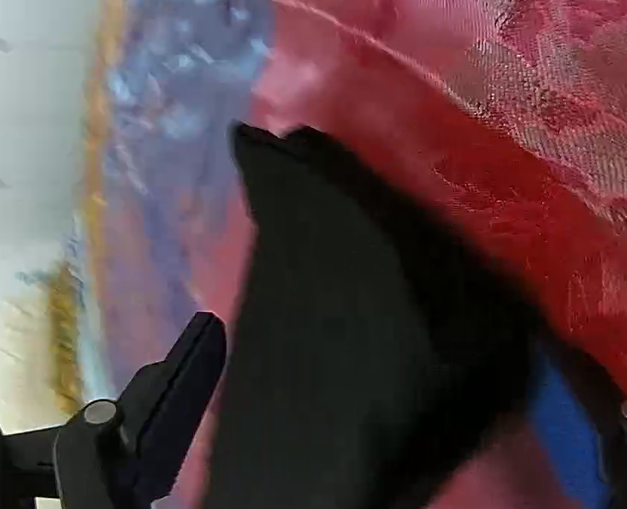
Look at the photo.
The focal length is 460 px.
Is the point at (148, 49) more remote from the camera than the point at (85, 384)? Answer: Nope
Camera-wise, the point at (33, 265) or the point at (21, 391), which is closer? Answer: point at (21, 391)
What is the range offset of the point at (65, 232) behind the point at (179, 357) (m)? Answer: 2.45
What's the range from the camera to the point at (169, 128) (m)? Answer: 0.38
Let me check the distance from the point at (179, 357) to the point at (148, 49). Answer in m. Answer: 0.48
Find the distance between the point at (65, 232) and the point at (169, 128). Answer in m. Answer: 2.58
